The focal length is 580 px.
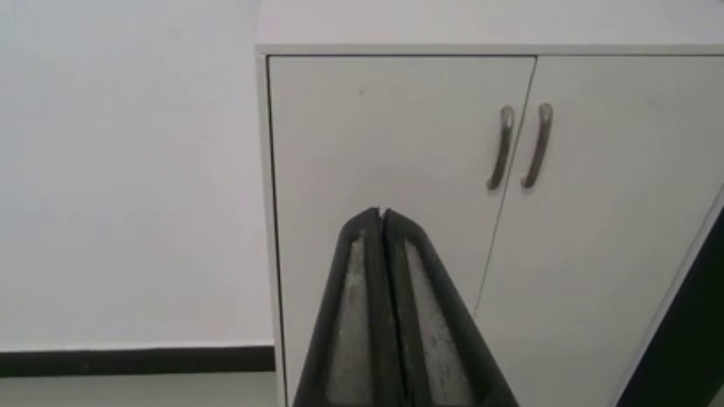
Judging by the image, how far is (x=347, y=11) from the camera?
609 mm

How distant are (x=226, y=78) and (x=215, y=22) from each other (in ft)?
0.262

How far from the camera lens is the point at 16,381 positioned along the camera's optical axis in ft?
3.681

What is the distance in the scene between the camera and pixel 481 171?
628mm

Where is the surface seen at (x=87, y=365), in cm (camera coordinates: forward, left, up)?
(112.9, 56.5, -33.3)

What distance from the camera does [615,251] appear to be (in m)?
0.722

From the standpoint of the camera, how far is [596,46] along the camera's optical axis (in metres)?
0.571

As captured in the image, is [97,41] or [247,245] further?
[247,245]

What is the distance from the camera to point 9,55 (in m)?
0.798

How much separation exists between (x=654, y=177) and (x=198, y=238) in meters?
0.708

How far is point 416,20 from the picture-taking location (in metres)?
0.597

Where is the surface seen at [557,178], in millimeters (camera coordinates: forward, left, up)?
(648, -214, 26)

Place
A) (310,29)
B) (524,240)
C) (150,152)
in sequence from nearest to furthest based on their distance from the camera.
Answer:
(310,29)
(524,240)
(150,152)

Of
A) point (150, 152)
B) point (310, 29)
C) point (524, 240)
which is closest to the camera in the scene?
point (310, 29)

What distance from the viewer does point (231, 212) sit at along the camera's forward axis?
3.205 ft

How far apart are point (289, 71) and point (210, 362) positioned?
0.810 metres

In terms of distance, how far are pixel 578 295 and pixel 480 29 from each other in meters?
0.378

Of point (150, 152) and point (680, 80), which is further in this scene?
point (150, 152)

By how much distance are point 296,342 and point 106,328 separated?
57.0 cm

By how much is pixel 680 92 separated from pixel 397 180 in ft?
0.984

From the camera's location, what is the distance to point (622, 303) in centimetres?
77.9

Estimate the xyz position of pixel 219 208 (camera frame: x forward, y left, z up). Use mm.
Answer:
(970, 243, -10)

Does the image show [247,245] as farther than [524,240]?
Yes
